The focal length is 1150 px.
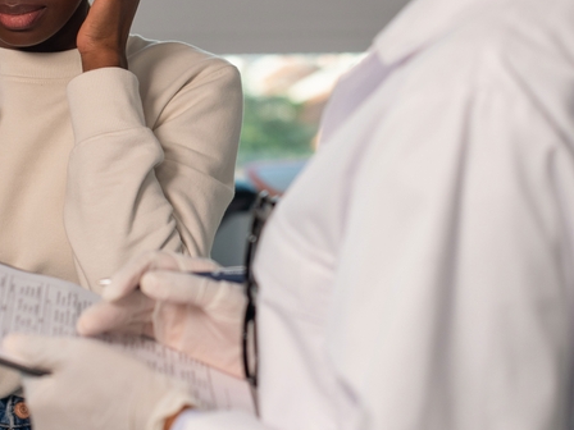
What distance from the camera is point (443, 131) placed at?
74 cm

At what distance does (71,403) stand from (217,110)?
632 millimetres

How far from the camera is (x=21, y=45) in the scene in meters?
1.40

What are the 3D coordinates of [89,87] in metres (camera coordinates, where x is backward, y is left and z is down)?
(-1.34, 0.23, -0.15)

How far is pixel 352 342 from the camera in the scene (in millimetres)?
763

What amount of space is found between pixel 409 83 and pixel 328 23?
2134 millimetres

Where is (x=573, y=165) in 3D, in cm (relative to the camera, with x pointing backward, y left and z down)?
(-74, -18, -3)

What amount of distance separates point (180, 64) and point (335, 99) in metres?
0.61

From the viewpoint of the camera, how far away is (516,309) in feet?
2.41

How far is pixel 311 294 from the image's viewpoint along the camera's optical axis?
0.87 m

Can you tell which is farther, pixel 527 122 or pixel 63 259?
pixel 63 259

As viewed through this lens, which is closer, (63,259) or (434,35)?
(434,35)

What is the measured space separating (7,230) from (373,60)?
0.67 meters

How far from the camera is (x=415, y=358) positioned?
73cm

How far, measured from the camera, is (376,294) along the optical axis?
753 mm

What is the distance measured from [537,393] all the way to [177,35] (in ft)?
6.89

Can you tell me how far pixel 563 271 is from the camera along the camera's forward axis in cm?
75

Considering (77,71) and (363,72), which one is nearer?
(363,72)

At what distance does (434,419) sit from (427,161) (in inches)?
6.5

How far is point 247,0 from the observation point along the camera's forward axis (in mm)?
2802

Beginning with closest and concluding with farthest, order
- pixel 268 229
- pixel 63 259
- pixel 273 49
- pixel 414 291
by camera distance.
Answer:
pixel 414 291
pixel 268 229
pixel 63 259
pixel 273 49

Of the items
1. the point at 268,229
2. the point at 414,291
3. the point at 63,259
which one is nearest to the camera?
the point at 414,291

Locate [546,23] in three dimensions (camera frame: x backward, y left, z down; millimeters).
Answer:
(-778, -176, -130)
